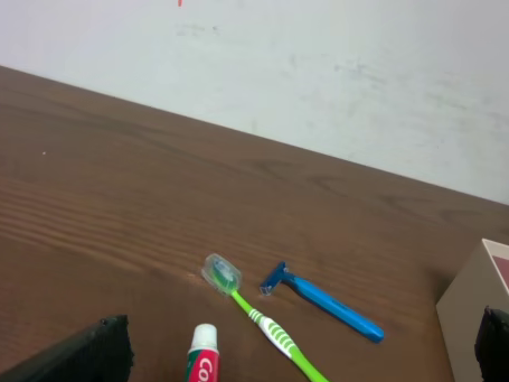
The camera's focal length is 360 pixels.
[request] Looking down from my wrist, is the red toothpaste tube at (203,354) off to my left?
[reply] yes
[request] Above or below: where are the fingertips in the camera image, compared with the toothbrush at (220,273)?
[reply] below
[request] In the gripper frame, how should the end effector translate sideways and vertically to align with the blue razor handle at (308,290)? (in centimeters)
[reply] 1.0 cm to the right / 14.2 cm down
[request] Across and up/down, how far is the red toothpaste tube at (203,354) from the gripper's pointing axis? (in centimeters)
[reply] 6.2 cm to the left / 12.3 cm down
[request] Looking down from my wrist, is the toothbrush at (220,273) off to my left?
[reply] yes
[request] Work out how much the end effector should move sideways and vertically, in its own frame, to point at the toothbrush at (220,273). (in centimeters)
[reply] 6.6 cm to the left / 12.1 cm down
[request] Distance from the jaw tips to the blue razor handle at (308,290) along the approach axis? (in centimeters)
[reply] 18.8 cm
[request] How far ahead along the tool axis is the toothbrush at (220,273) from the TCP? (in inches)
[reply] 7.3 in
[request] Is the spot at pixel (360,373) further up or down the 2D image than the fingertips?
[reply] down
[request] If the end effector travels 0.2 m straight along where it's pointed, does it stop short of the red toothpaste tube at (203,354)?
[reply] no
